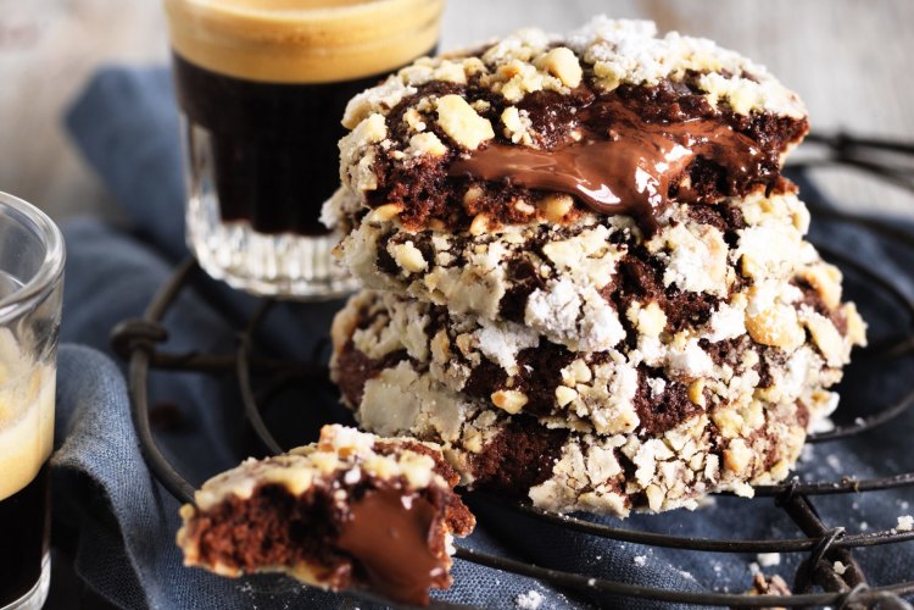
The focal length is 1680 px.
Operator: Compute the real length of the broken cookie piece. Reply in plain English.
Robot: In the real world, the longest dimension of the broken cookie piece is about 4.8 centimetres.
